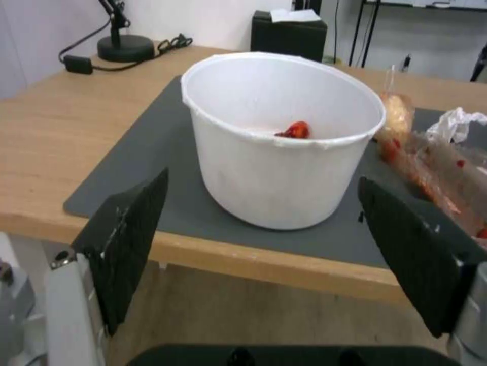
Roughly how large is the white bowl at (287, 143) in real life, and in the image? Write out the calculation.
Real span ≈ 20.0 cm
Edges: (181, 84), (350, 178)
Apparent span = sqrt((350 - 181)^2 + (178 - 84)^2) = 193 px
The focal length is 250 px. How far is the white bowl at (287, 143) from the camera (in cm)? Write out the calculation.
Distance = focal length * real span / apparent span = 250 * 20.0 / 193 = 25.9 cm
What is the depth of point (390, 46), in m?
2.800
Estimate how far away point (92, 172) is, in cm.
32.0
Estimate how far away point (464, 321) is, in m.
0.071
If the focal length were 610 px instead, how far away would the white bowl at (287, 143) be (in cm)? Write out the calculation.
Distance = focal length * real span / apparent span = 610 * 20.0 / 193 = 63.2 cm
